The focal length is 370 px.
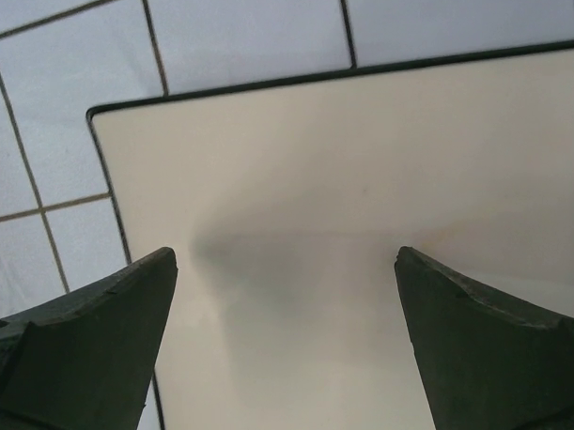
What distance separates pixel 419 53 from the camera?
14.4 cm

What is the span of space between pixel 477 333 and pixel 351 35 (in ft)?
0.391

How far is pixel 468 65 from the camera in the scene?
0.465 feet

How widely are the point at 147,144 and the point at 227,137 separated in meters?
0.039

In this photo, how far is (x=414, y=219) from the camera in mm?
156

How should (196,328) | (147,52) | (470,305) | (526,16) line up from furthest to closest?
(196,328)
(147,52)
(526,16)
(470,305)

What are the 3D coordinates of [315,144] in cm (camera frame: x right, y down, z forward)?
(1.2, -3.0, 15.7)

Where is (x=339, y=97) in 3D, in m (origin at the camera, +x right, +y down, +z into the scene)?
(0.022, -0.049, 0.152)

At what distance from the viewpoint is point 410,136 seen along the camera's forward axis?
0.493ft

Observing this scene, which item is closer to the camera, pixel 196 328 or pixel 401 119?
pixel 401 119

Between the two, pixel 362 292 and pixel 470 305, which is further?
pixel 362 292

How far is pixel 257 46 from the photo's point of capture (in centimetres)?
15.3

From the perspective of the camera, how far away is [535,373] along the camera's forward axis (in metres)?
0.066

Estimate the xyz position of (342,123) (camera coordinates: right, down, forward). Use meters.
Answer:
(0.023, -0.038, 0.154)

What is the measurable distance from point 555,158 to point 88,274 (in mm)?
219

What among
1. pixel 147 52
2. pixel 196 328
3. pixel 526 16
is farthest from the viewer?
pixel 196 328

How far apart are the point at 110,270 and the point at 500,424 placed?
0.568ft

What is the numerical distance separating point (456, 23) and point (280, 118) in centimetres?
7.8

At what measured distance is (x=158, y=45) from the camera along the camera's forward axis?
160mm

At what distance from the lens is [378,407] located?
6.84 inches

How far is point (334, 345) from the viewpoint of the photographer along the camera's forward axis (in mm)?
171

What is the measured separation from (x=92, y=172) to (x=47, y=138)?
2.8cm

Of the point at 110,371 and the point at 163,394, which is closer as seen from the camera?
the point at 110,371
